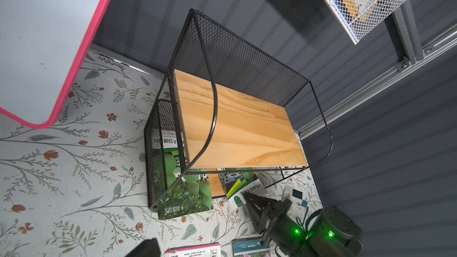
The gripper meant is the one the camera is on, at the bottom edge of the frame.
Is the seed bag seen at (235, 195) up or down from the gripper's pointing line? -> down
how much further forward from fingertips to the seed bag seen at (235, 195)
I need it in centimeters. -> 26.8cm
